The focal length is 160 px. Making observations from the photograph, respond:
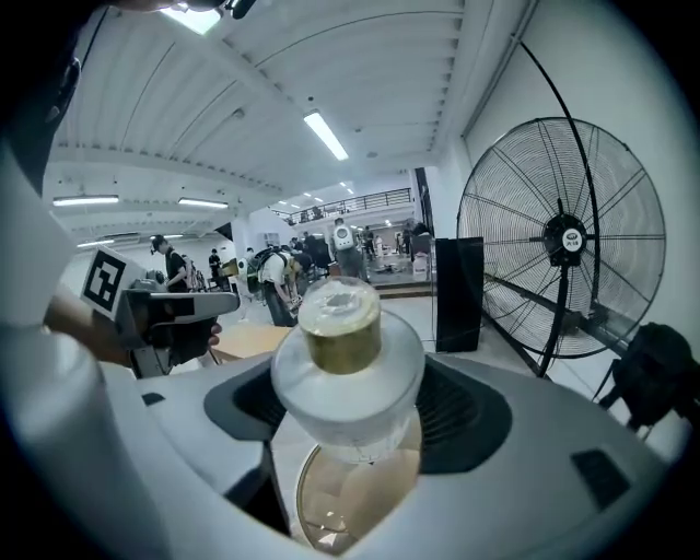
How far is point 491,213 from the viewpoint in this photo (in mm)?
1697

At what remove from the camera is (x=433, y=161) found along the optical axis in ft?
9.691

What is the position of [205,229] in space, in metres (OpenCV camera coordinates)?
(-5.867, -1.906, 5.192)

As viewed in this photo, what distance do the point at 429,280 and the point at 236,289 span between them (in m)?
5.612

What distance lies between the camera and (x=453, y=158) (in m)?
2.040

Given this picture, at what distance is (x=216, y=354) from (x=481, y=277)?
252.2 centimetres

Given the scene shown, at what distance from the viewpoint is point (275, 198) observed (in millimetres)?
4248

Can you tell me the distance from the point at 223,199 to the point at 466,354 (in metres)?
5.920

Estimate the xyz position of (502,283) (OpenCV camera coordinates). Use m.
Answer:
(1.986, 0.094, 1.732)

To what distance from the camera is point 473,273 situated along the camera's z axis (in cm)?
120.8

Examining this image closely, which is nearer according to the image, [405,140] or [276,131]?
[276,131]

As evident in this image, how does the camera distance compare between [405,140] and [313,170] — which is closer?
[405,140]

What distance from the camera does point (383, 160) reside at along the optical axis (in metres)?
3.254

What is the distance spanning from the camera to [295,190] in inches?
161.55

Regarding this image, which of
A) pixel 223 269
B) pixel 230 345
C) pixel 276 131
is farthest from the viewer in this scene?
pixel 223 269

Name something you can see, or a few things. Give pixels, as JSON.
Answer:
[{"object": "small container", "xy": [348, 366]}, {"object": "round table", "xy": [352, 500]}]

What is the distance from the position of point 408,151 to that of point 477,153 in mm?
1700

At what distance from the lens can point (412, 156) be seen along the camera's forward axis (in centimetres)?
304.0
